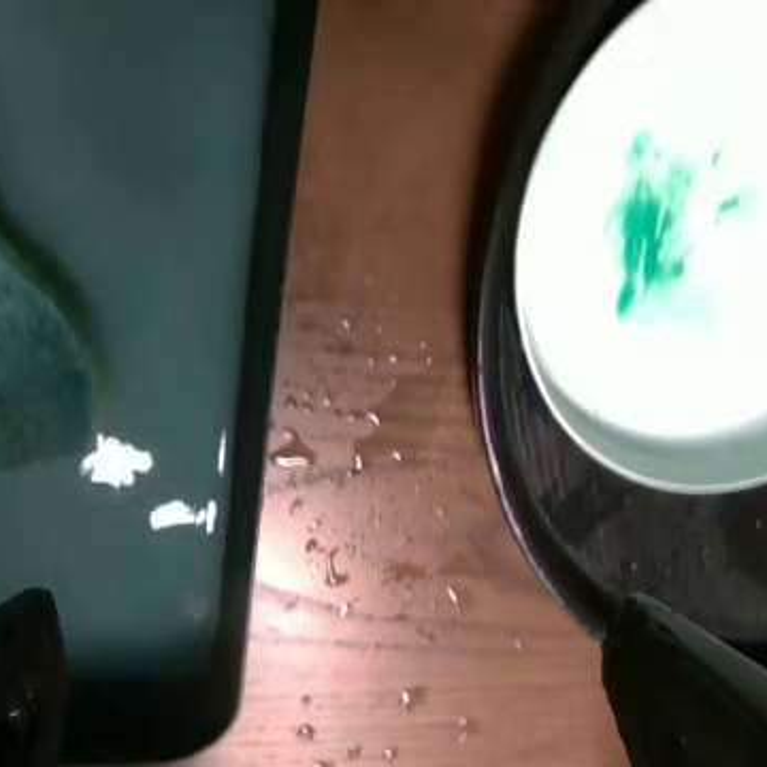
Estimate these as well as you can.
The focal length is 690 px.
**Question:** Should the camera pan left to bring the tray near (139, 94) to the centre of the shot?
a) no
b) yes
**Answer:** b) yes

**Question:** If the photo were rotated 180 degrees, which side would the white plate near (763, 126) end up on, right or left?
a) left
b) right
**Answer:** a) left

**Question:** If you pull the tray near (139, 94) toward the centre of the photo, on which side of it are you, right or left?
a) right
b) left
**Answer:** a) right

